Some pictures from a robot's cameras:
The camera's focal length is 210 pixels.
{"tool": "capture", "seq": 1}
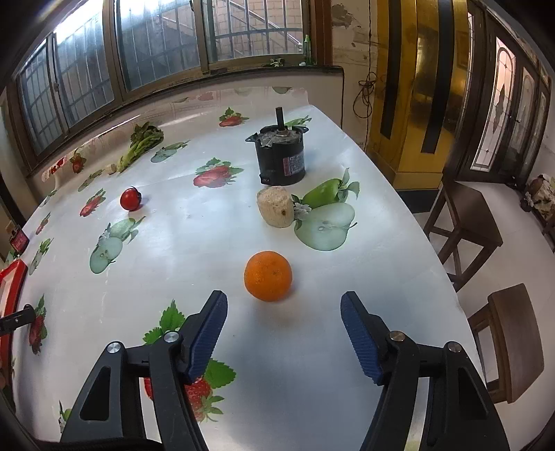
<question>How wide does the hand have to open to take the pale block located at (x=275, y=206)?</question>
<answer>Approx. 1.3 inches</answer>
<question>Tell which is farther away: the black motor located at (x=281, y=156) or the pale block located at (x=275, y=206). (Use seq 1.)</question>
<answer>The black motor</answer>
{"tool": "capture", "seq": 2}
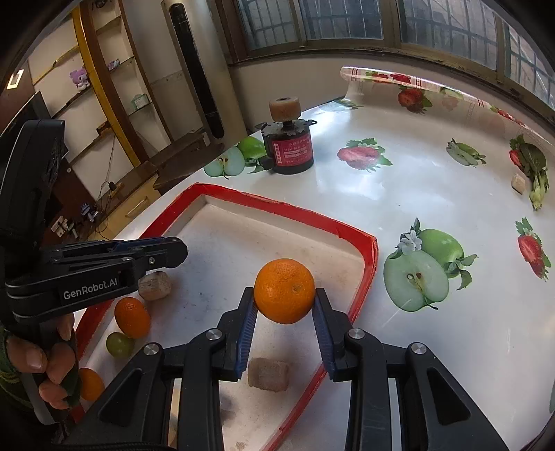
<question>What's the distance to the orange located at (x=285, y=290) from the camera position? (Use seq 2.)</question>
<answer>Approx. 4.1 inches</answer>
